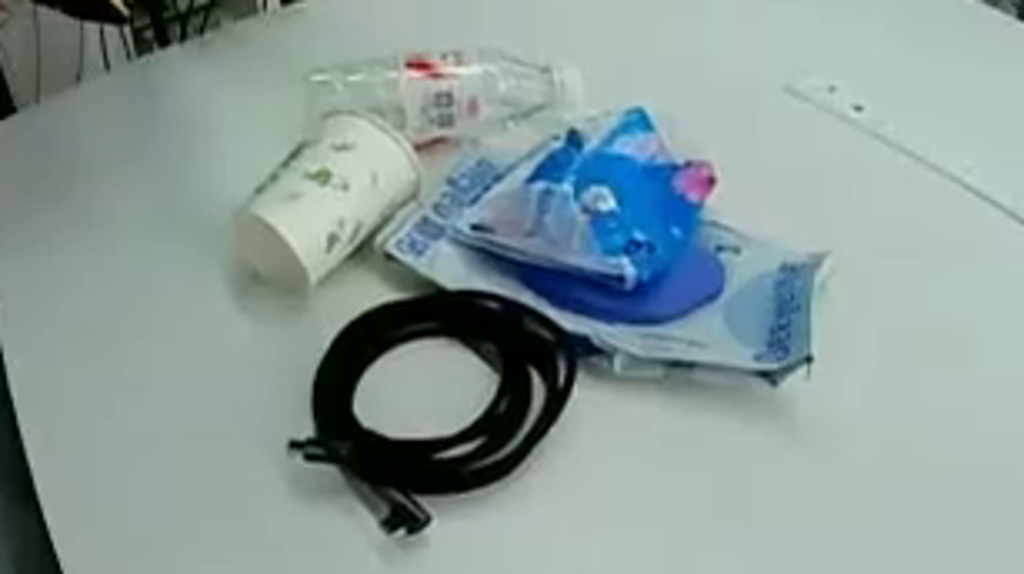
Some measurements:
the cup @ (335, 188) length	3.9 in.
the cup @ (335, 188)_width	2.3 in.
